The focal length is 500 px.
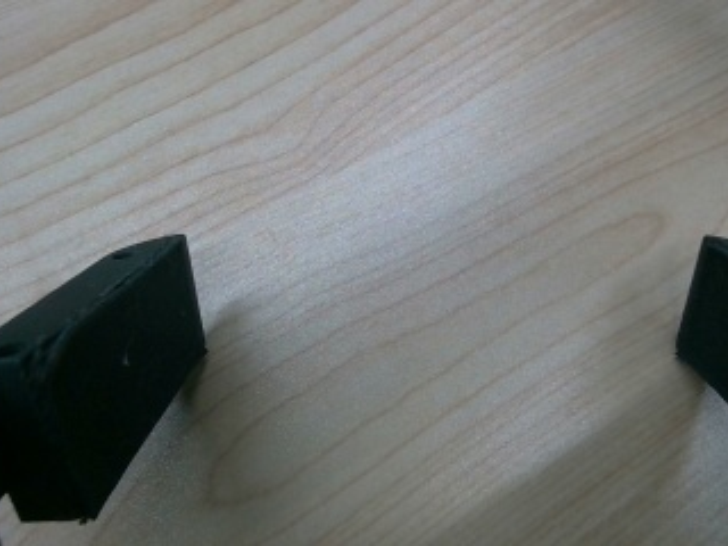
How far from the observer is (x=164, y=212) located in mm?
114

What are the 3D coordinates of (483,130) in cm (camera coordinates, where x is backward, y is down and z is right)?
(-11.5, -3.4, 2.8)

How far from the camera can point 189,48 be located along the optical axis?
0.13 m

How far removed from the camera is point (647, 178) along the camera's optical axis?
0.355 ft

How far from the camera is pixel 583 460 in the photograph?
9.2cm

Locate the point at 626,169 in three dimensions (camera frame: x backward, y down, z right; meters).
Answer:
(-0.109, -0.024, 0.061)

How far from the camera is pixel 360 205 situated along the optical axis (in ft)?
0.36

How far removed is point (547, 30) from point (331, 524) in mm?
125

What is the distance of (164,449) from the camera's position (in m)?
0.09

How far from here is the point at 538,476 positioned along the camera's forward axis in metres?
0.09

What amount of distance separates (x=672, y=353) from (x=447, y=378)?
0.154 feet

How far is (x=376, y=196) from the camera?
11.1 cm

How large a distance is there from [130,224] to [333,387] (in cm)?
5.7

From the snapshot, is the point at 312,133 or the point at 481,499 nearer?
the point at 481,499

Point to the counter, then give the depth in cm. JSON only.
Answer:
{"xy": [419, 228], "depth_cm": 10.8}

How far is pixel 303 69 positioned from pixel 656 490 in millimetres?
120

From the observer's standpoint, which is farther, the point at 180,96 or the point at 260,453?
the point at 180,96
